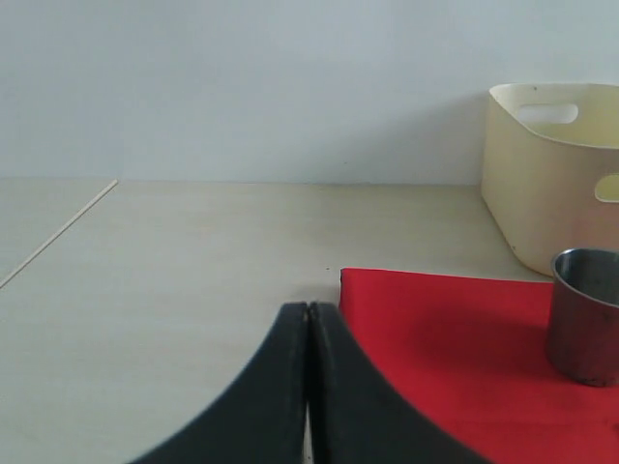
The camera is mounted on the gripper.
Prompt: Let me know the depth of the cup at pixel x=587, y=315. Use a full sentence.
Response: By my estimate, the cup at pixel x=587, y=315 is 0.33 m from the camera.

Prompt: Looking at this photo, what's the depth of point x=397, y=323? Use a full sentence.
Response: From the lens, point x=397, y=323 is about 0.41 m away.

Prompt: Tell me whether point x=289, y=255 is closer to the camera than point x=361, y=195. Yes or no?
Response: yes

